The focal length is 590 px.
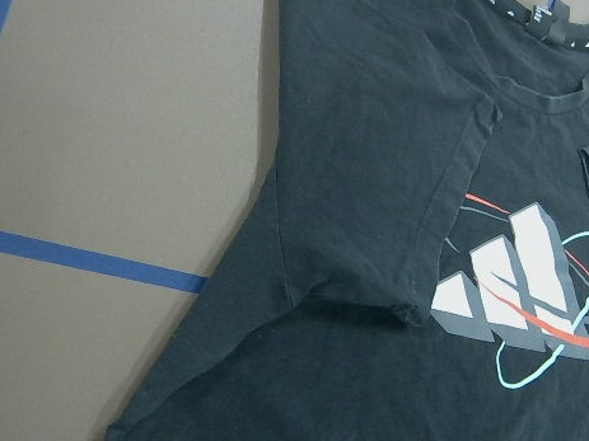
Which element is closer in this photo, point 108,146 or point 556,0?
point 108,146

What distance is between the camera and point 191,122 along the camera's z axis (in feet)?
1.126

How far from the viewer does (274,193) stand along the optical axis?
1.157ft

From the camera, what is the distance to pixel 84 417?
0.948 ft

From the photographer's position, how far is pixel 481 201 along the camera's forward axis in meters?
0.432

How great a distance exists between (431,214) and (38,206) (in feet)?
0.805

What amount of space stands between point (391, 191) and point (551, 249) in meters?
0.155

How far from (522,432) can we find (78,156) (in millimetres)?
337

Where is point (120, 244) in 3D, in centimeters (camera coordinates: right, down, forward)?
(-9.1, 1.3, 31.3)

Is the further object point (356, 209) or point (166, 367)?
point (356, 209)

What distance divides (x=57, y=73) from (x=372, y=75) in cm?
20.2

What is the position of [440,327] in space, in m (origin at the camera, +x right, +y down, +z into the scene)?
(0.097, 0.071, 0.392)

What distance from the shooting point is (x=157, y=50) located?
343 millimetres

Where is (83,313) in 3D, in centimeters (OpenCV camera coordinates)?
(-10.5, 4.6, 29.8)

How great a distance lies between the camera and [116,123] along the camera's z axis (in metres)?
0.324

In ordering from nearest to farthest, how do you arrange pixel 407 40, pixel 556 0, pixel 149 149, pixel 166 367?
pixel 166 367 → pixel 149 149 → pixel 407 40 → pixel 556 0

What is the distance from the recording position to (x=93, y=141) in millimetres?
316

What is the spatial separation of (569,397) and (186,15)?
375 mm

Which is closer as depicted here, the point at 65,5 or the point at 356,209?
the point at 65,5

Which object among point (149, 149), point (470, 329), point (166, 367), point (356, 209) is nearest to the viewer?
point (166, 367)

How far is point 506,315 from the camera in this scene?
42.0cm

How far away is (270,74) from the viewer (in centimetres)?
37.5

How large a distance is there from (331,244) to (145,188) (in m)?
0.112
